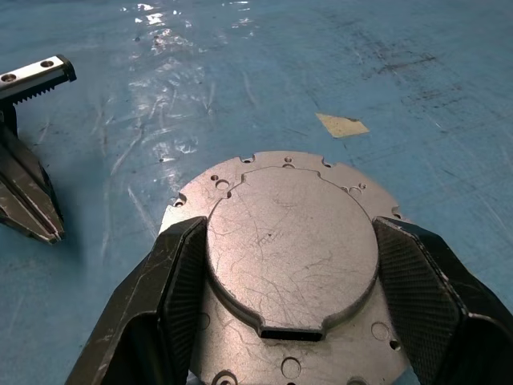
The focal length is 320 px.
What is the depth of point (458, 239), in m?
0.16
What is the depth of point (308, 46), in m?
0.30
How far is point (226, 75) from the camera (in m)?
0.27
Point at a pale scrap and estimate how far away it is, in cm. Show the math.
Pixel: (340, 124)
Opposite edges: (323, 124), (367, 132)
Size in the image = sqrt((367 - 323)**2 + (132 - 124)**2) = 45 px
True size ~ 3.0 cm
Depth = focal length * true size / size in the image = 320 * 3.0 / 45 = 21.3 cm
